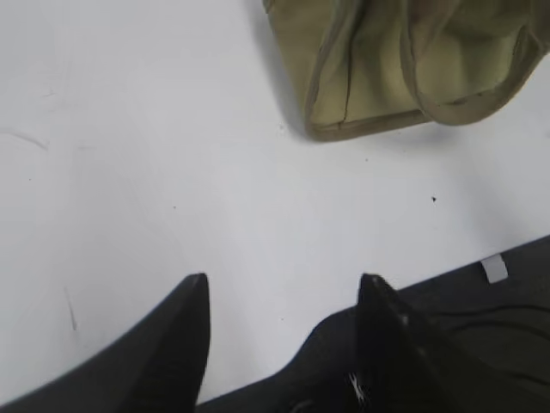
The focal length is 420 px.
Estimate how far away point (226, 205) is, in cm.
35.2
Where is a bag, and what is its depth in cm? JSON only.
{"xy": [375, 66], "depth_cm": 36.3}
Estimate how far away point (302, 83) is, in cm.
38.1
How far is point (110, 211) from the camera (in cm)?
33.9
